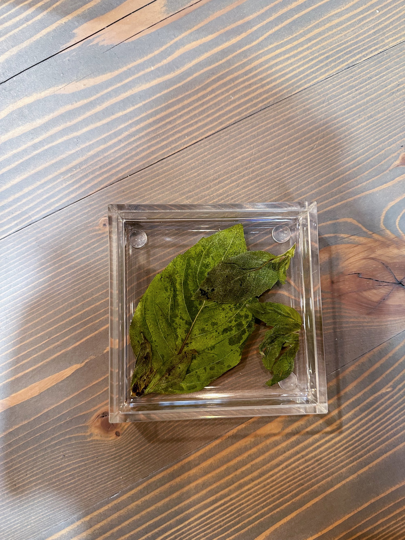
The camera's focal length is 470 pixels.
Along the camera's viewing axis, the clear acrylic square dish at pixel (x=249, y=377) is 0.230 m out.
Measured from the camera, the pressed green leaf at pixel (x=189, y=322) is 0.219 m away.
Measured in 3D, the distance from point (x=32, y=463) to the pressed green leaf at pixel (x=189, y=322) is 0.107 m.
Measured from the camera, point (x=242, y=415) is 0.226 m away.
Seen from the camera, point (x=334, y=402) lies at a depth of 0.234 m.
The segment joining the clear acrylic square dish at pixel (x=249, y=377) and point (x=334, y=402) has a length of 0.045 m.
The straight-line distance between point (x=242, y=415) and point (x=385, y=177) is 0.140 m.
